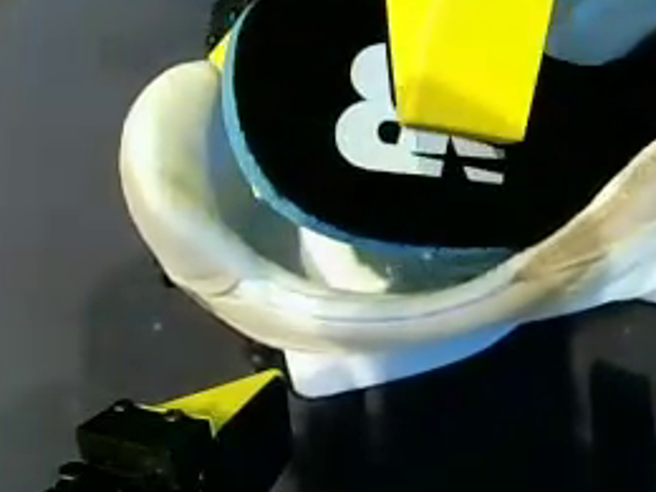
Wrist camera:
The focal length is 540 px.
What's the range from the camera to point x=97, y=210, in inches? 9.8 inches
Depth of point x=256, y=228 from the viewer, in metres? 0.125 metres
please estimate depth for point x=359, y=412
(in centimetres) 19.3 centimetres
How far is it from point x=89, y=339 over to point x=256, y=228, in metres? 0.152 metres
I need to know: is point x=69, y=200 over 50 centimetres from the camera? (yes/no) no
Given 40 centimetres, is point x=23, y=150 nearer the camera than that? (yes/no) yes
